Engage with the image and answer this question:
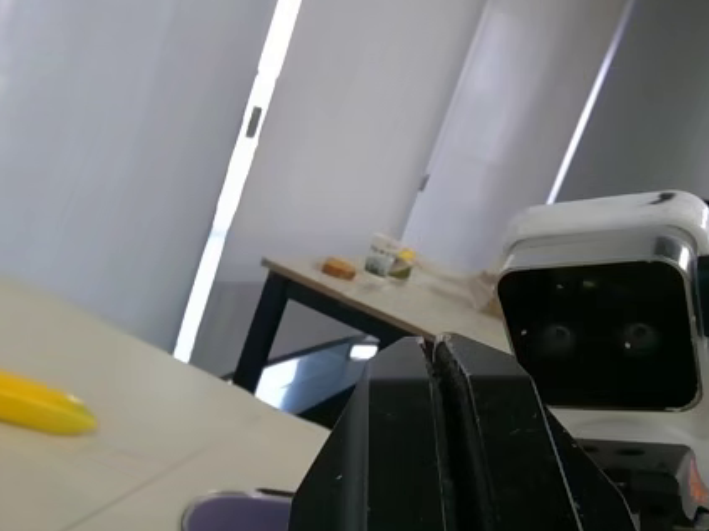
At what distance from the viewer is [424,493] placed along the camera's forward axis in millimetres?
62

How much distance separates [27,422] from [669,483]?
48.5cm

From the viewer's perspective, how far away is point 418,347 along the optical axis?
0.09 m

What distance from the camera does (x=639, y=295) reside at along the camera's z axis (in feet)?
0.46

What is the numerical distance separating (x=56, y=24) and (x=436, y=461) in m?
0.97

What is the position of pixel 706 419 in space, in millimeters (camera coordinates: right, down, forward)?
(83, 36, 150)

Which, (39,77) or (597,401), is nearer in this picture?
(597,401)

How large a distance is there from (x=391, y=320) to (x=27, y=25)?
2.542 feet

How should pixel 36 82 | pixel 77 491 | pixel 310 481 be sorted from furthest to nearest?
pixel 36 82 > pixel 77 491 > pixel 310 481

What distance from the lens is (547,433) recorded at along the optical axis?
0.219 feet

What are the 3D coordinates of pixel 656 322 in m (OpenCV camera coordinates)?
(0.066, 0.012, 0.141)

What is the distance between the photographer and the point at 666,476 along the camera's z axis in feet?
0.48

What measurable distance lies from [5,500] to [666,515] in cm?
40.8

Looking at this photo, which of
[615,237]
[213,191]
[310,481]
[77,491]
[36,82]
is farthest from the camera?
[213,191]

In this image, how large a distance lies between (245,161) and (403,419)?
133.7 centimetres

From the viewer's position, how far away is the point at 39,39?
86.9cm

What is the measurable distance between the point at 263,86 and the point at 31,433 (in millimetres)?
982

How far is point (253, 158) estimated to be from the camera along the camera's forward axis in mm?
1383

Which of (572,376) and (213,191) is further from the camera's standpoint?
(213,191)

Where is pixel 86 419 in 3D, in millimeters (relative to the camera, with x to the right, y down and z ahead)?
(-212, 122, 519)

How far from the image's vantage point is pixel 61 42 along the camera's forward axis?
899 millimetres

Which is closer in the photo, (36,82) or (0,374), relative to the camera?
(0,374)

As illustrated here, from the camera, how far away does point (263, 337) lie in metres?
1.35
